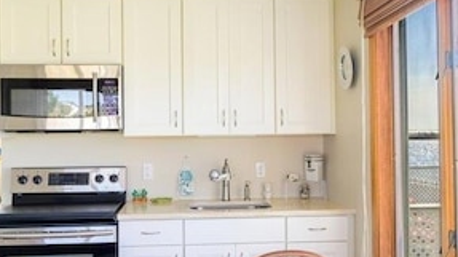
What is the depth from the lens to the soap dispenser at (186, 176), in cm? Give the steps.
Opposite edges: (185, 156), (185, 196)
Real size across the view ≈ 28.0 cm
Size in pixels = 196 - 156 = 40 px
Focal length ≈ 520 px
Distance = focal length * real size / size in pixels = 520 * 28.0 / 40 = 364.0 cm
